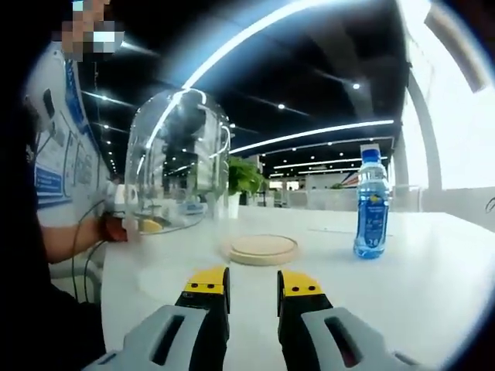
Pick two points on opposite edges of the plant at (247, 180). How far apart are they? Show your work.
Actual size ≈ 14.5 cm
Endpoints: (247, 161), (247, 192)
Size in pixels = 192 − 161 = 31 px
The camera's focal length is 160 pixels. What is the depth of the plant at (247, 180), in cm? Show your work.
Depth = focal length × actual size ÷ size in pixels = 160 × 14.5 ÷ 31 = 74.8 cm
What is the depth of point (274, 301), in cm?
15.3
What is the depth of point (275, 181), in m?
5.243
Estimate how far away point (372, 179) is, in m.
0.236
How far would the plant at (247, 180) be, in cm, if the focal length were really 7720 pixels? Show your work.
Depth = focal length × actual size ÷ size in pixels = 7720 × 14.5 ÷ 31 = 3611.0 cm
